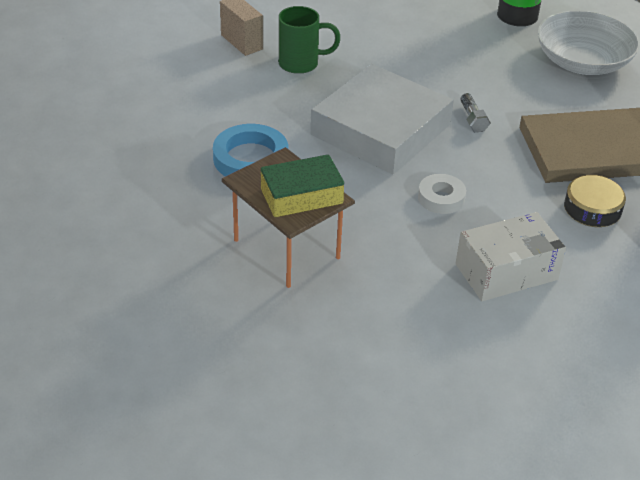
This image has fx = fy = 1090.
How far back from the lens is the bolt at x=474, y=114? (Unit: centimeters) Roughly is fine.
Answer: Around 173 cm.
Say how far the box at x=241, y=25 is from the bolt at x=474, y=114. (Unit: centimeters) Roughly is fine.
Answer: Around 43 cm, point to point.
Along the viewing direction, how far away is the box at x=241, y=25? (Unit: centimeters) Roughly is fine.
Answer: 185 cm from the camera.
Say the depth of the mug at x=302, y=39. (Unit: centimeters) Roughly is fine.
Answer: Approximately 180 cm.
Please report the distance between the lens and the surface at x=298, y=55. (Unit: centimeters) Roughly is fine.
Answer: Roughly 182 cm.
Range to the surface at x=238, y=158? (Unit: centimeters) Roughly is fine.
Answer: Around 168 cm.
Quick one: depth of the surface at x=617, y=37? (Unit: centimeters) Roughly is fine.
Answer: I'd say 192 cm.
